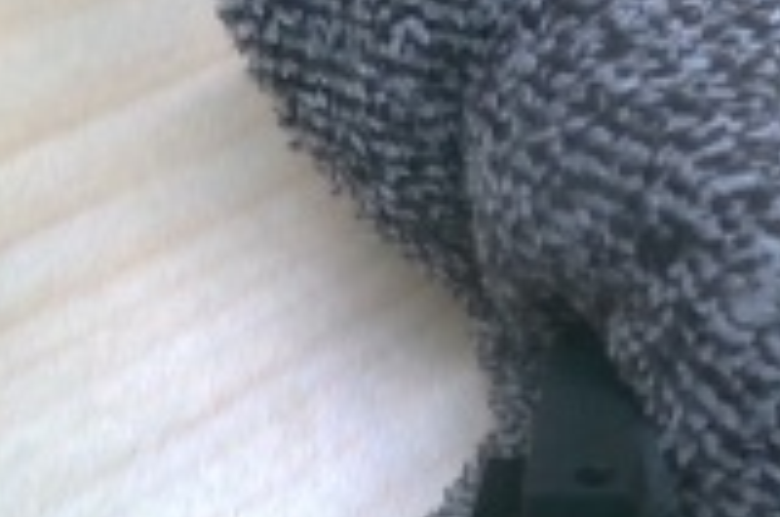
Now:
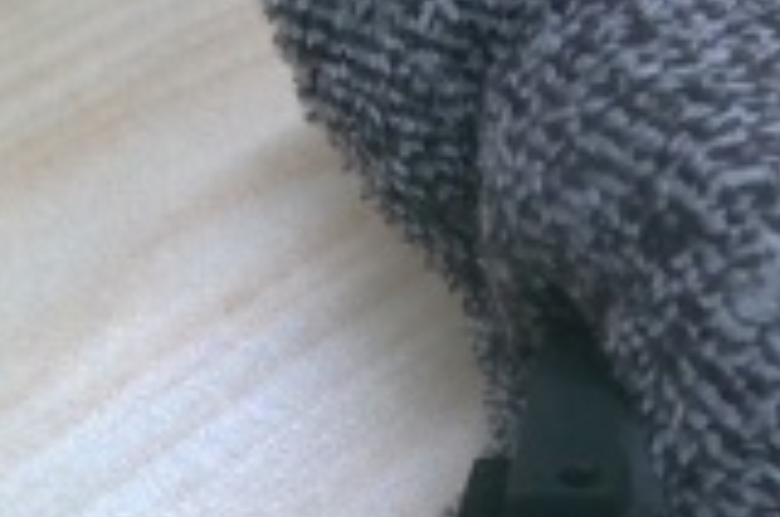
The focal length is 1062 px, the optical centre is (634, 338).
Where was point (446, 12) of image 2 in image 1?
moved
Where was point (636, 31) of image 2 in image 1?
moved
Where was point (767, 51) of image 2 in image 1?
moved
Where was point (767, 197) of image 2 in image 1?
moved
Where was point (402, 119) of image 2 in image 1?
moved
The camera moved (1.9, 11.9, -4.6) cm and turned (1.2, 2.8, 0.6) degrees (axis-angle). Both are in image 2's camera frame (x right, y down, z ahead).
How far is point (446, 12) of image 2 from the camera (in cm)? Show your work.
Match in image 1: it moved, so can't triangulate
Depth by eye ~ 8.6 cm
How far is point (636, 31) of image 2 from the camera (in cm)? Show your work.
Match in image 1: it moved, so can't triangulate
Depth by eye ~ 8.0 cm
